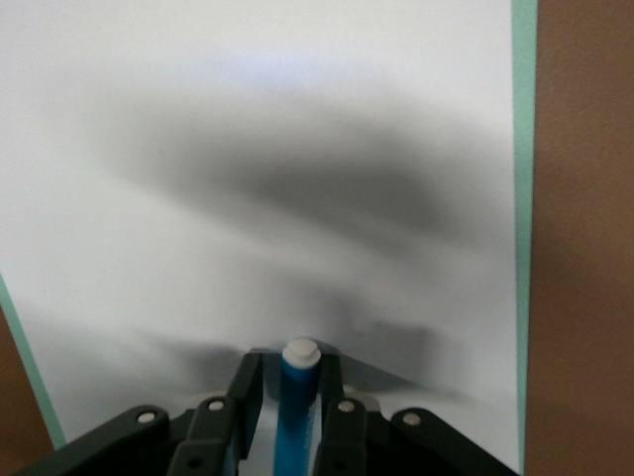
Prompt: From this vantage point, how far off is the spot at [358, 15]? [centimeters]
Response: 12.4 centimeters

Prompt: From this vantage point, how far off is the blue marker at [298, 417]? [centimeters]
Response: 15.3 centimeters

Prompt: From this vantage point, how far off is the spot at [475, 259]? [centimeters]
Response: 14.2 centimeters

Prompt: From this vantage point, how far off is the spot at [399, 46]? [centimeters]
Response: 12.5 centimeters

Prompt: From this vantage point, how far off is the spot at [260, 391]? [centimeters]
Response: 15.9 centimeters

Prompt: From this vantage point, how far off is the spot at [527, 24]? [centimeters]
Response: 12.0 centimeters

